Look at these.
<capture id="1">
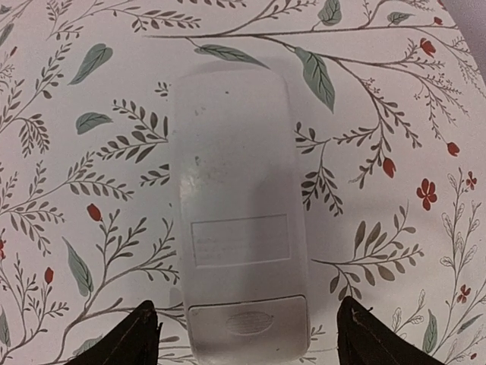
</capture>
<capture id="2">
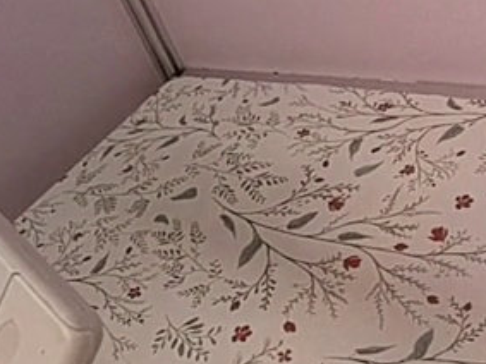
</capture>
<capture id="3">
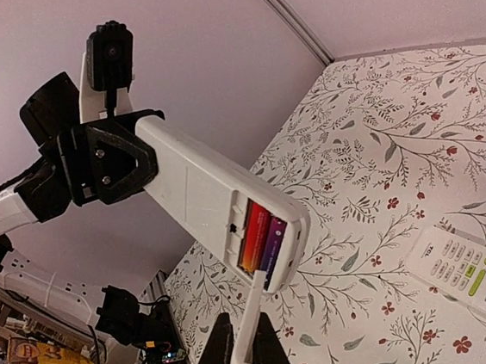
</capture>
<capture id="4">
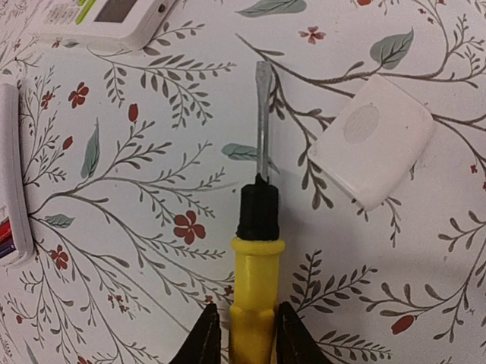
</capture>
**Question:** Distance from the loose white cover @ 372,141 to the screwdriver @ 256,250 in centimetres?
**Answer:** 6.0 centimeters

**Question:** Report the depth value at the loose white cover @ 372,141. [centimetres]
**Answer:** 9.2 centimeters

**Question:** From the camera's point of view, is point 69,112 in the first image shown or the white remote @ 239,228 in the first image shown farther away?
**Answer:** Point 69,112 in the first image shown

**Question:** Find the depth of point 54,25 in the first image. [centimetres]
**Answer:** 12.6 centimeters

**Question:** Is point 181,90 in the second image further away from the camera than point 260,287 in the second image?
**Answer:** Yes

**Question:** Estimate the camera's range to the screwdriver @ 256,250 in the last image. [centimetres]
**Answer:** 8.2 centimeters

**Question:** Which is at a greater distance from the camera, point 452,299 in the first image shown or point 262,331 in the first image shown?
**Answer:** Point 452,299 in the first image shown

